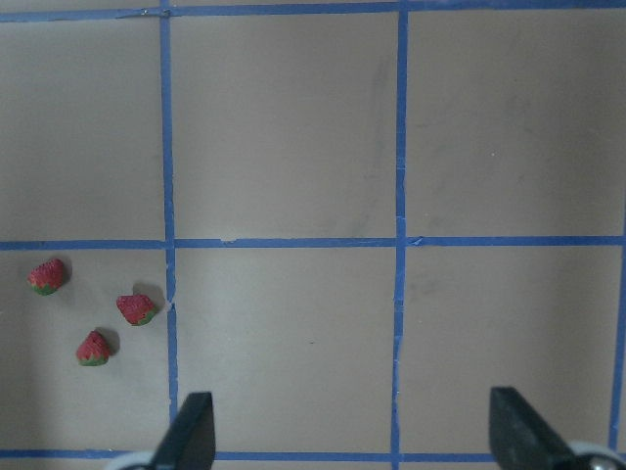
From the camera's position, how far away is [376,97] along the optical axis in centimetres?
46.2

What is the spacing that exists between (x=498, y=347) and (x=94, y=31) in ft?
1.749

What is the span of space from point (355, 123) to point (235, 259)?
0.621 feet

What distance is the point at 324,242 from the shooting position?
478 mm

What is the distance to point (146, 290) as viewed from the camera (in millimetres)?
487

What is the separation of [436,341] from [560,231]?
0.565ft

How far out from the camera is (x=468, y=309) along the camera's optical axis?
0.481m

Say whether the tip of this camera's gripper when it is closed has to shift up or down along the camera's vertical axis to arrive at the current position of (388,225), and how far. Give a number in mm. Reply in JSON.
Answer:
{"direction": "up", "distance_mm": 70}

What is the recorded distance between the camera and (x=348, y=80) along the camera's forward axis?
46.1cm

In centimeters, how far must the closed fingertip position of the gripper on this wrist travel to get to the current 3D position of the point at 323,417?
36.5

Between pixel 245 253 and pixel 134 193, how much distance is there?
13.3cm

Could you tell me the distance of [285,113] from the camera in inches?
18.33

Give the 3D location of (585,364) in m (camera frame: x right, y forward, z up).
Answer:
(0.290, 0.484, -0.137)

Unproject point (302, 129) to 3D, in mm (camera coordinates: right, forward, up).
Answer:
(-12, 467, 110)

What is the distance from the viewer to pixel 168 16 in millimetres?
458

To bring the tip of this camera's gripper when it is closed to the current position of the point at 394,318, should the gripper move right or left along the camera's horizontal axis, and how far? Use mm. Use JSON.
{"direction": "right", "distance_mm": 73}

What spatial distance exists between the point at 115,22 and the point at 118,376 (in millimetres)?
373

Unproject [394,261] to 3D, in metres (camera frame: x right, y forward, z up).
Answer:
(0.084, 0.478, -0.026)

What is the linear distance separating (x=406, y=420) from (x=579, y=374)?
192 mm

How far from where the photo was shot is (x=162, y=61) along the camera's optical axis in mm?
463

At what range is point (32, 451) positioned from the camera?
509 millimetres

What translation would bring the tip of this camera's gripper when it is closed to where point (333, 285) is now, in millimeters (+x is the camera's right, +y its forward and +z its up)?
(8, 322, 6)
